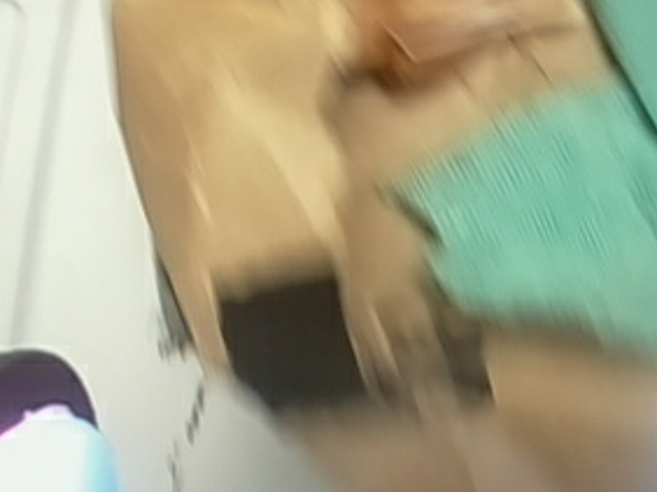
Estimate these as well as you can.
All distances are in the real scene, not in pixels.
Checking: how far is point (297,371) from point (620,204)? I'd say 13.8cm.
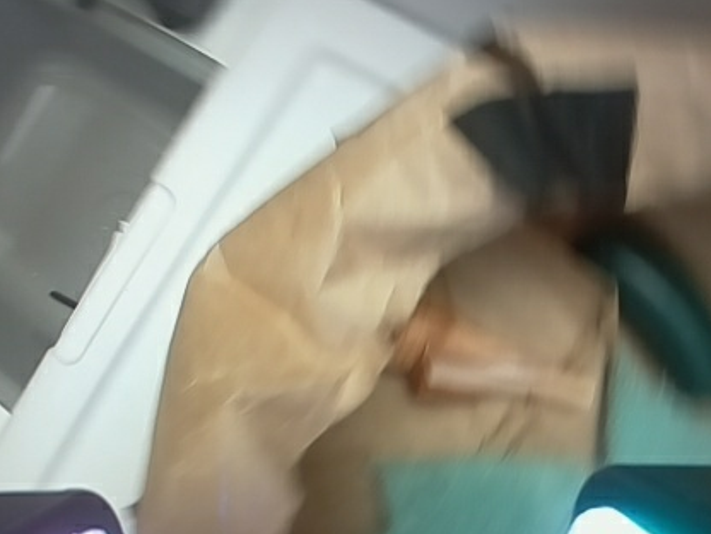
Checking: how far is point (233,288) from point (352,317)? I'd say 2.9cm.
